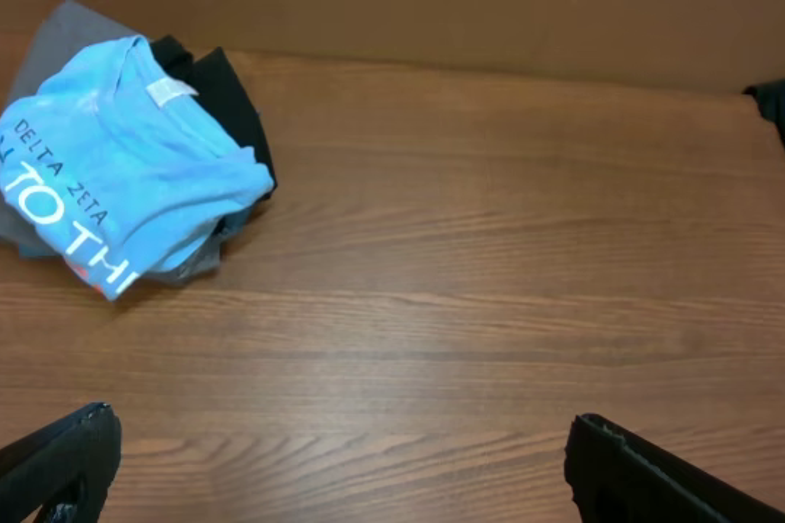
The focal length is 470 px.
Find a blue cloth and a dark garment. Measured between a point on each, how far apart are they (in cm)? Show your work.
Blue cloth: at (114, 161), depth ~ 44.4 cm
Dark garment: at (782, 96), depth ~ 80.2 cm
Difference in the image plane ~ 98.5 cm
Depth difference = 80.2 - 44.4 = 35.8 cm
Total distance = sqrt(difference in the image plane**2 + depth difference**2) = sqrt(98.5**2 + 35.8**2) = 104.8 cm
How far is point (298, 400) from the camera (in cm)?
51.0
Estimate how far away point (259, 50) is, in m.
0.695
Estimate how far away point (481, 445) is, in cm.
51.9
